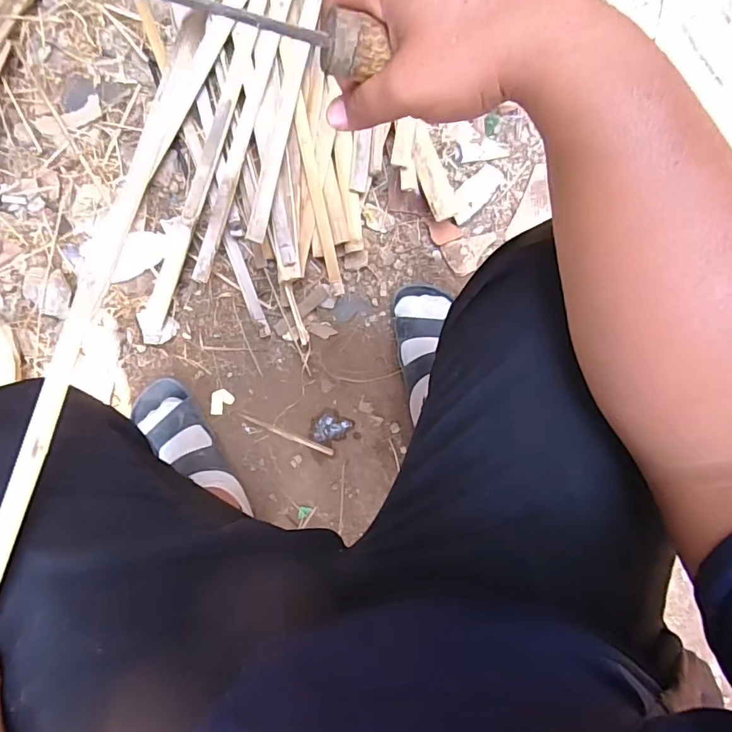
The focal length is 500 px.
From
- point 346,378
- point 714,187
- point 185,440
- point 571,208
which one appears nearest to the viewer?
point 714,187

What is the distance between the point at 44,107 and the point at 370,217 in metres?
0.49

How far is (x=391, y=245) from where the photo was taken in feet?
2.40

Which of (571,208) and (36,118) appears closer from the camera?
(571,208)

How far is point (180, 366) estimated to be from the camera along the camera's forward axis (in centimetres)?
72.0

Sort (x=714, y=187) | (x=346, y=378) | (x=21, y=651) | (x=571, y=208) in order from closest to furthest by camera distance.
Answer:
(x=714, y=187)
(x=571, y=208)
(x=21, y=651)
(x=346, y=378)

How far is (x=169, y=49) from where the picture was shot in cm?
73.9

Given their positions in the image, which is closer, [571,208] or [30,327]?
[571,208]

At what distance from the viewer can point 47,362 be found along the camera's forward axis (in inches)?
26.98

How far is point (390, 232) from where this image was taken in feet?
2.40

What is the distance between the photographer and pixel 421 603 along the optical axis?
0.32m

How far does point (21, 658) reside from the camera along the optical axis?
0.29 m

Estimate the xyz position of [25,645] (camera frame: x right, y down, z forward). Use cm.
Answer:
(-19.6, 16.1, 28.8)

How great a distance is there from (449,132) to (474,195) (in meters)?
0.10

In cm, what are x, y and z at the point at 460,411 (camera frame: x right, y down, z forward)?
(6.4, 3.1, 34.1)

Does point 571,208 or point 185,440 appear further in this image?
point 185,440

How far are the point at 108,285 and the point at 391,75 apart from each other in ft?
1.94

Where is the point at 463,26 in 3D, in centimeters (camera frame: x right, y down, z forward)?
(4.4, -15.2, 22.4)

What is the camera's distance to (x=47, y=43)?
713 mm

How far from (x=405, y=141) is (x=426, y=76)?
46.7 centimetres

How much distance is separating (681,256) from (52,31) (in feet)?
2.88

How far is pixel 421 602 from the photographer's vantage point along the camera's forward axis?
12.48 inches

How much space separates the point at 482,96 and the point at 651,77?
0.07m
